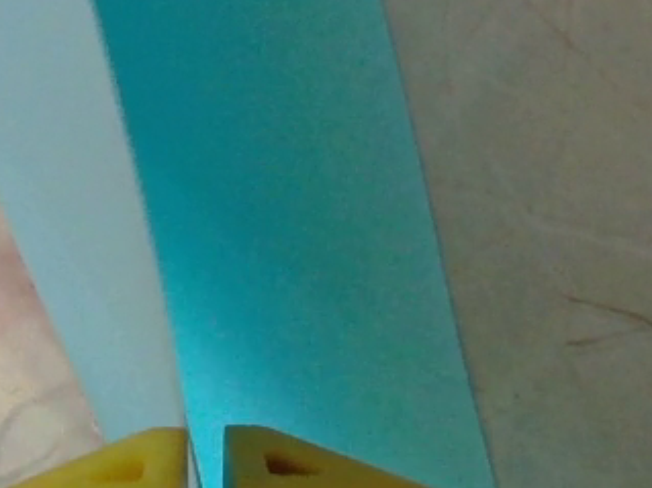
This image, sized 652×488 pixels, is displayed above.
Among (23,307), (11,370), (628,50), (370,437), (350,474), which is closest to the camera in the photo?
(628,50)

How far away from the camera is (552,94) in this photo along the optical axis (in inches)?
2.57

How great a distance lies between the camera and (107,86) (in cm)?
10.6

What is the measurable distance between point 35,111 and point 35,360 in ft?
0.30

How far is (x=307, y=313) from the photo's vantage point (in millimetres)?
95

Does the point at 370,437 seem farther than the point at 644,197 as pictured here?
Yes

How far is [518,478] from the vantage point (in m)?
0.09

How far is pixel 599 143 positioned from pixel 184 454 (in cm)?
4.9

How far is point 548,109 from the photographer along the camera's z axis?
66 millimetres

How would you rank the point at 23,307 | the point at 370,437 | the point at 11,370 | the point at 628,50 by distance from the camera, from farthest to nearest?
the point at 11,370
the point at 23,307
the point at 370,437
the point at 628,50

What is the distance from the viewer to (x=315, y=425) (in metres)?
0.10

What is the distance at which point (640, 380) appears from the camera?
7.5 cm

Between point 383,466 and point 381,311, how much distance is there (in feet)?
0.08

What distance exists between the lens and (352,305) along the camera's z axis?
0.299 feet

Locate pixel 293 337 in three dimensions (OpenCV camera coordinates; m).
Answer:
(-0.004, 0.011, 0.099)

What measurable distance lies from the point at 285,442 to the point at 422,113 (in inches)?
1.46

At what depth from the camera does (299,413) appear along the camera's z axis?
0.10 metres

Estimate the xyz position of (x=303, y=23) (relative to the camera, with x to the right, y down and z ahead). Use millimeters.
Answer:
(-2, -21, 75)

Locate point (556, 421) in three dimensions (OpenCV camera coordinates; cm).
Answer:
(2.2, 1.7, 8.4)

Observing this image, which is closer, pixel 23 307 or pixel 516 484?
pixel 516 484

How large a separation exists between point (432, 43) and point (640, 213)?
0.02 m

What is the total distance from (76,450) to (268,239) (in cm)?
14.0

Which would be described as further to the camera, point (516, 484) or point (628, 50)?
point (516, 484)
